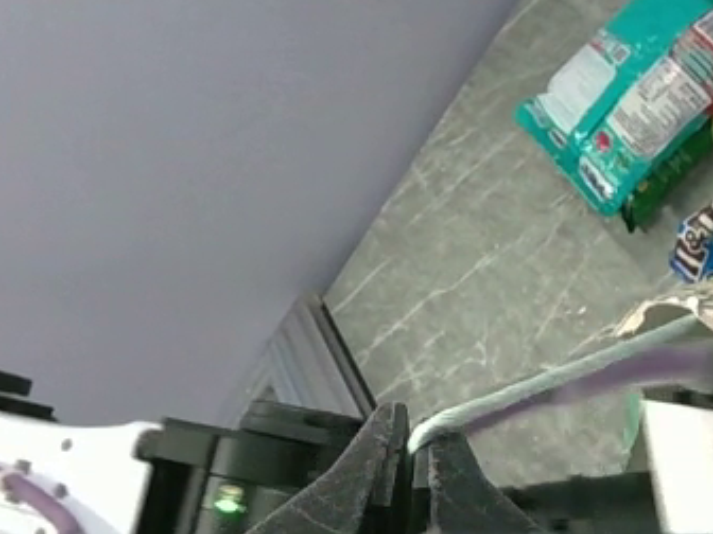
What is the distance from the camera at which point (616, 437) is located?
0.553 meters

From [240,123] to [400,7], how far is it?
189 millimetres

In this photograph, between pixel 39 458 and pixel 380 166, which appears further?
pixel 380 166

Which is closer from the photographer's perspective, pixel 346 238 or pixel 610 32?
pixel 610 32

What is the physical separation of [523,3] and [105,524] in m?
0.661

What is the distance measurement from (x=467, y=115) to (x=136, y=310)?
0.399 meters

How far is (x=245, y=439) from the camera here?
0.292 metres

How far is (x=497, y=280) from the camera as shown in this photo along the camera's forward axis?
70.4 cm

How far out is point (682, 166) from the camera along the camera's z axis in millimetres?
564

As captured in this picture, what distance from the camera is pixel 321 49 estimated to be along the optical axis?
81.2 cm

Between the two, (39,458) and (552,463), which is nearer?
(39,458)

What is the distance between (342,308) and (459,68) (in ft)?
0.909

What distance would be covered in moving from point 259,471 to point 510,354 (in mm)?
410

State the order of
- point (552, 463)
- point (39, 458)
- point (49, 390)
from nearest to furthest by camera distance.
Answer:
point (39, 458) < point (552, 463) < point (49, 390)

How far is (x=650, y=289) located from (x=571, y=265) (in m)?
0.081

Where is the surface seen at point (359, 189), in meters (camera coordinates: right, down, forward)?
(0.005, -0.082, 0.909)

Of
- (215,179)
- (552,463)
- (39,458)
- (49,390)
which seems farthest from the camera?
(49,390)

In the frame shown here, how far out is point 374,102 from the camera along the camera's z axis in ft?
2.821

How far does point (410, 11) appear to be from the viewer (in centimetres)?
81.9

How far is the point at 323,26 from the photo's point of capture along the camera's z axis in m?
0.802

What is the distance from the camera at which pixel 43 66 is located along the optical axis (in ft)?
2.443

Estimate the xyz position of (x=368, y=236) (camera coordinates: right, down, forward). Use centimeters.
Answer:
(1.4, -3.2, 89.5)

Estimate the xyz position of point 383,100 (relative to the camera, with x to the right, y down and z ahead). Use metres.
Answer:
(0.029, -0.168, 0.861)
